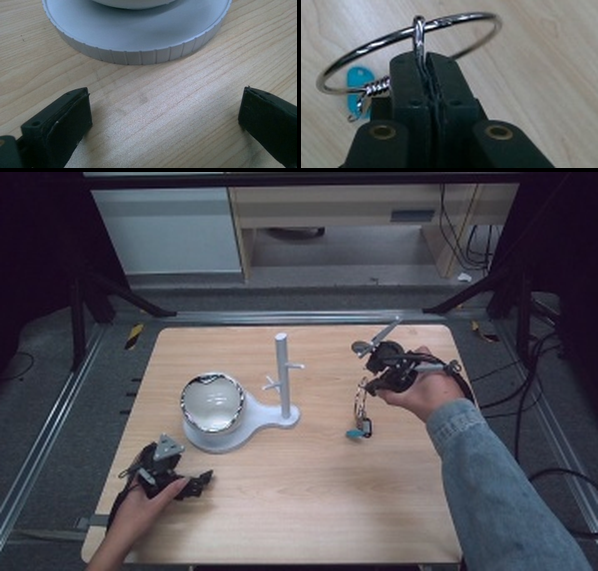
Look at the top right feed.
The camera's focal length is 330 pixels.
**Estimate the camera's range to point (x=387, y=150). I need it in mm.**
Approx. 65mm.

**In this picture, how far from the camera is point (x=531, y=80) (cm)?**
Approx. 29.2cm.

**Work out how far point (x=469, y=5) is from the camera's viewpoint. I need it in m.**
Approx. 0.282m.

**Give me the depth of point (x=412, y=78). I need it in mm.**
Approx. 92mm.

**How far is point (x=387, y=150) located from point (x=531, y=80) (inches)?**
Approx. 9.5in.

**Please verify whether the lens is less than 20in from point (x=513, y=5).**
Yes.

